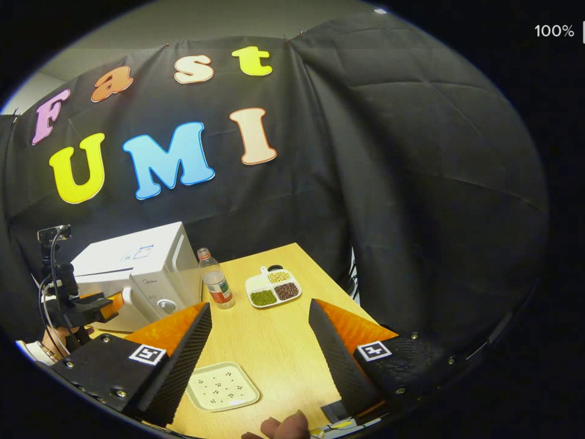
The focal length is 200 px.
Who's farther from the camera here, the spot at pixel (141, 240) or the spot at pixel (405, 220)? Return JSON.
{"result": "spot at pixel (405, 220)"}

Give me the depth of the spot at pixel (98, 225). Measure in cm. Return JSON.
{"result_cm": 46.1}

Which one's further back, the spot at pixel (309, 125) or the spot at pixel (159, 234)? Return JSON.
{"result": "spot at pixel (309, 125)"}

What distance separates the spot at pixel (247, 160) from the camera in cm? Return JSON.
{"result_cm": 69.0}

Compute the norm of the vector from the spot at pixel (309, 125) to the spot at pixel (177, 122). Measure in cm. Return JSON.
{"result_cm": 54.0}

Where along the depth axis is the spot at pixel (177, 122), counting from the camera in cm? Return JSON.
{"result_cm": 53.4}

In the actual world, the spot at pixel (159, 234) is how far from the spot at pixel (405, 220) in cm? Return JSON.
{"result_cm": 80.1}

